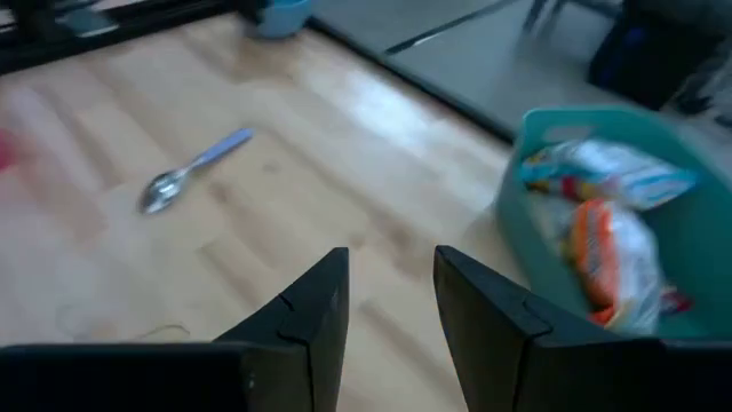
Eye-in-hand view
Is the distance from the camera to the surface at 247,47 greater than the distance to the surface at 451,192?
Yes.
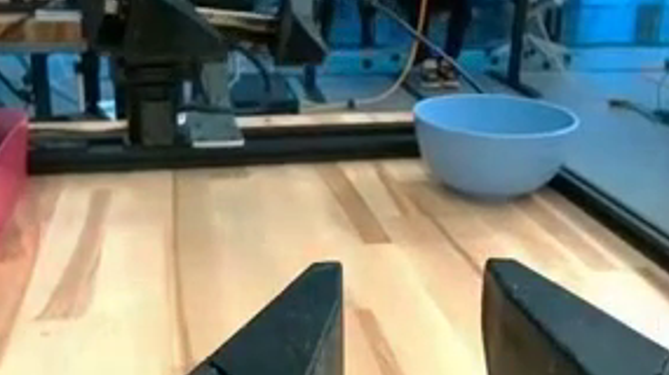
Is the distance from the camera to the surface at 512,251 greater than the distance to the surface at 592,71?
No.
